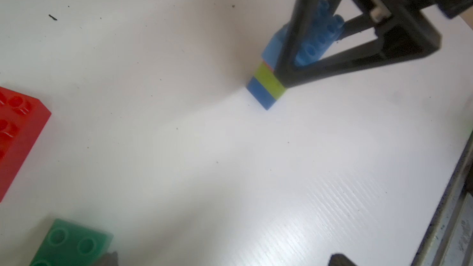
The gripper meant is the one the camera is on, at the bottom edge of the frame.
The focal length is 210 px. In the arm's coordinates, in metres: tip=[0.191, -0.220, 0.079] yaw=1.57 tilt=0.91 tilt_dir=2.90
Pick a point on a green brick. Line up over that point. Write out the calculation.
Green brick: pixel (51, 264)
Spot straight below the gripper: (196, 255)
Gap right in the picture ≈ -0.083 m
Gap up in the picture ≈ -0.001 m
Picture right, in the arm's axes = (cos(yaw), sin(yaw)) = (cos(1.57), sin(1.57)) = (0.001, 1.000)
Picture up, in the arm's axes = (-sin(yaw), cos(yaw)) = (-1.000, 0.001)
Move = gap right × picture right + gap up × picture up = -0.083 × (0.001, 1.000) + (-0.001) × (-1.000, 0.001) = (0.001, -0.083) m
Goal = tip + move = (0.191, -0.220) + (0.001, -0.083) = (0.192, -0.303) m
Distance to move = √(0.001² + (-0.083)²) = 0.083 m
Already lined up (within 0.02 m)? 0.083 ≥ 0.02, so no
